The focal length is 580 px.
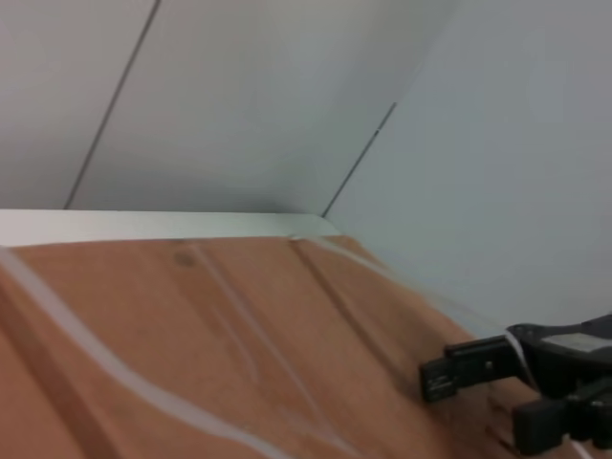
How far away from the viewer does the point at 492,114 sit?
0.780 m

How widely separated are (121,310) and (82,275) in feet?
0.077

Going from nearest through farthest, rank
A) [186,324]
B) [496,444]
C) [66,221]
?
[186,324], [496,444], [66,221]

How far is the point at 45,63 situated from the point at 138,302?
387 mm

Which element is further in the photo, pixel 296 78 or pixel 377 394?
pixel 296 78

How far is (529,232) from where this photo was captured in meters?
0.755

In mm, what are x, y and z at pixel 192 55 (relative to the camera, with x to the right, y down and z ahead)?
(-114, -188, 625)

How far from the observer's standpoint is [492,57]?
779 mm

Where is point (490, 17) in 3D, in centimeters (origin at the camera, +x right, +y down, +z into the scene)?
(25.2, -28.5, 78.0)

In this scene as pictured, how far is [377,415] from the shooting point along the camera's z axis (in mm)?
268

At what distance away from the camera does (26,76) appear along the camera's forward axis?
0.539 metres

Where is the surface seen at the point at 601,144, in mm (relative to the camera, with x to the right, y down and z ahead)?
(361, -104, 703)

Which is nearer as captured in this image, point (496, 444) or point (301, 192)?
point (496, 444)

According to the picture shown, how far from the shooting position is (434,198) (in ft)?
2.727

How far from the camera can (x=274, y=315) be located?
29.5 centimetres

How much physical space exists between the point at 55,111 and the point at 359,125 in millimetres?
427

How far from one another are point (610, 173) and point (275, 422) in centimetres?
61.9

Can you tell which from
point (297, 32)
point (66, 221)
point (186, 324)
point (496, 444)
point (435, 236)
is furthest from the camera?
point (435, 236)

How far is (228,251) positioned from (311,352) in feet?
0.260

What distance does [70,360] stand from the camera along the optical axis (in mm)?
200

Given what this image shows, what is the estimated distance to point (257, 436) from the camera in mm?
217

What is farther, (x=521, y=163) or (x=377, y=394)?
(x=521, y=163)

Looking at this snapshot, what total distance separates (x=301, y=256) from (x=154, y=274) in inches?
4.78
